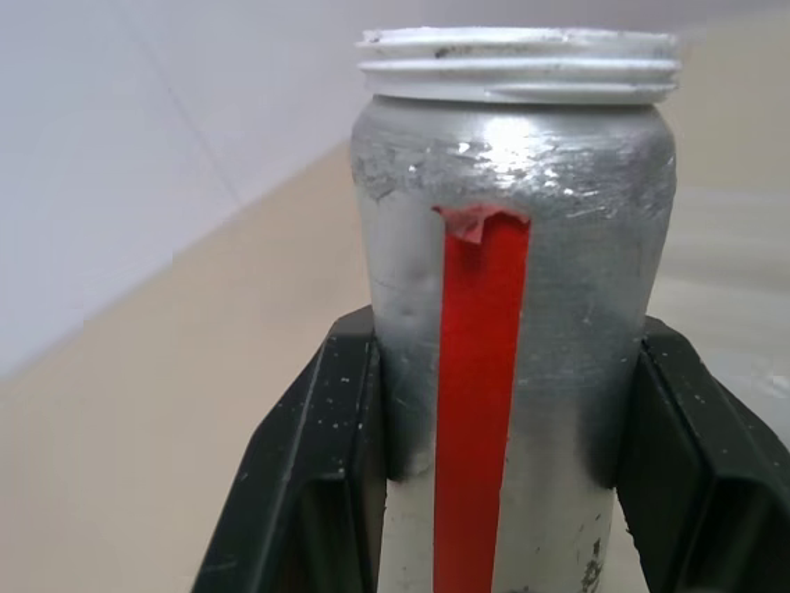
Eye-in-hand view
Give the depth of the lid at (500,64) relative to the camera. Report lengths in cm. 5.8 cm
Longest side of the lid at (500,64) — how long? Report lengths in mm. 37 mm
